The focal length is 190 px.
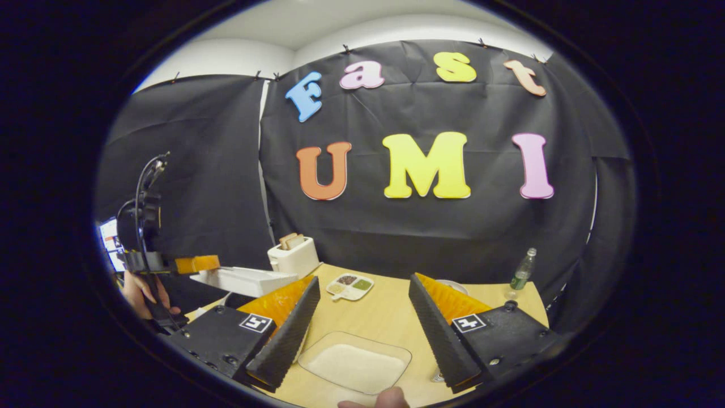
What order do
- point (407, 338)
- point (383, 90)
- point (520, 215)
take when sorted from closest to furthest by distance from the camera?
point (407, 338) < point (520, 215) < point (383, 90)

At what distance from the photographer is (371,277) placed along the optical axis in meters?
0.722

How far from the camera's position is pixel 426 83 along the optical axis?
0.606 meters

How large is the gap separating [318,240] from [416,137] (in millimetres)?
752

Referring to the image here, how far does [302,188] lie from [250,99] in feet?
2.427

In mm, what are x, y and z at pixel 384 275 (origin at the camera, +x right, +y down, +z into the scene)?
(94, 367, 818)

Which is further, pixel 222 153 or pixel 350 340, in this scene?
pixel 222 153

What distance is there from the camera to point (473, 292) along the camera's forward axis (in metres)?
0.518

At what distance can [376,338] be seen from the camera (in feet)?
1.256

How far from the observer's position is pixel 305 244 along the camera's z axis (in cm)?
74.6

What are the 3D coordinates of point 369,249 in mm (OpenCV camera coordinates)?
(17, 218, 830)

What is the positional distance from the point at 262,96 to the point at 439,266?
1.525 m

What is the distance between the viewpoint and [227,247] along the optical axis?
0.799m

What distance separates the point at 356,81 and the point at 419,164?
1.903 feet

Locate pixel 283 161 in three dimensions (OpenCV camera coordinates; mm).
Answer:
(-464, -297, 924)

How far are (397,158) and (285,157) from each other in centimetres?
61.9

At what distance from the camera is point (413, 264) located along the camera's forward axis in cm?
75.6

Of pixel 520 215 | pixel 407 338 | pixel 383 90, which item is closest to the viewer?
pixel 407 338

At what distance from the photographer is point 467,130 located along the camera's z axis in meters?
0.597

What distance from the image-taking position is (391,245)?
784 millimetres

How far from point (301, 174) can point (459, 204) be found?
0.768 meters

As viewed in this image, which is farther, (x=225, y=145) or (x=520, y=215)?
(x=225, y=145)
